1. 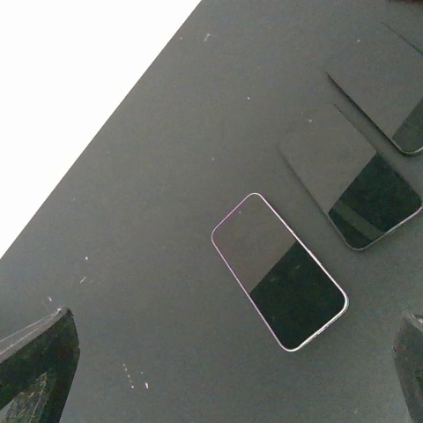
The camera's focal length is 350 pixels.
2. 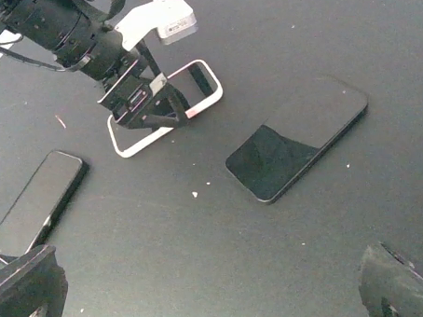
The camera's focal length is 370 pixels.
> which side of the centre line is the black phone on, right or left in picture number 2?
right
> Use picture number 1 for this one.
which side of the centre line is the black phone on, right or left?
right
